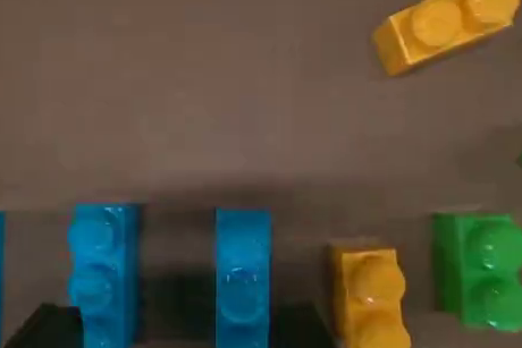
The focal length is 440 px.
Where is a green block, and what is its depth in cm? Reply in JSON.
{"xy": [479, 249], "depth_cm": 23.7}
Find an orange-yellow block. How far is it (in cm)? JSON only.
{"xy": [448, 22], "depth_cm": 23.3}
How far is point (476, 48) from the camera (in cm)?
28.4
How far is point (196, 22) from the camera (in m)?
0.295
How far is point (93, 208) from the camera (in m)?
0.255
